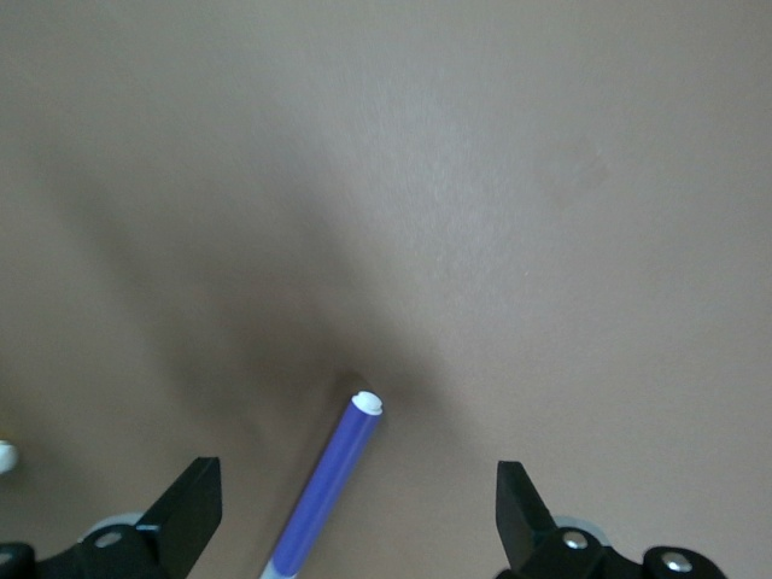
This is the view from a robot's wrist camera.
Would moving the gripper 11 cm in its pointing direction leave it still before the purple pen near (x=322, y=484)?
no
